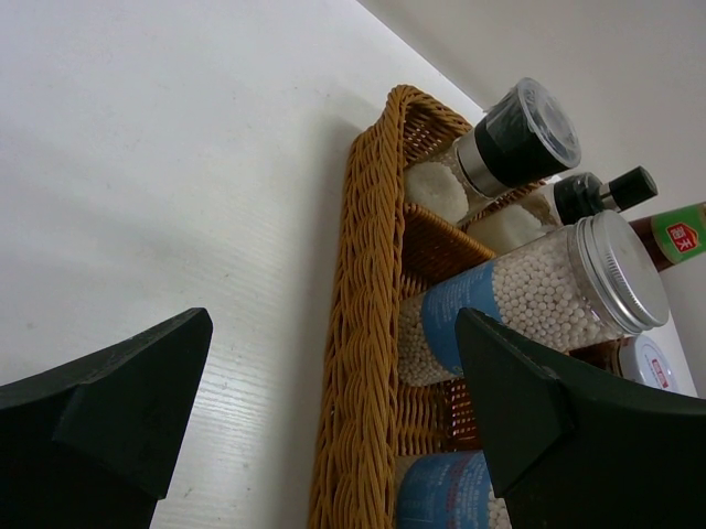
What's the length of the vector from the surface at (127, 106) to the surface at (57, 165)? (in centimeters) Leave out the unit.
5.8
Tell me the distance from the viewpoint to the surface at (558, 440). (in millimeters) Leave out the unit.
76
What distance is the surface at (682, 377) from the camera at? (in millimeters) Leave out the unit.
644
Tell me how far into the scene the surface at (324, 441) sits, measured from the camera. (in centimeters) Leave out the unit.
23.3
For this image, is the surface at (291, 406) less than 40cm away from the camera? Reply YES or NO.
YES
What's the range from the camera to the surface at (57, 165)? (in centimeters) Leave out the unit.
21.0
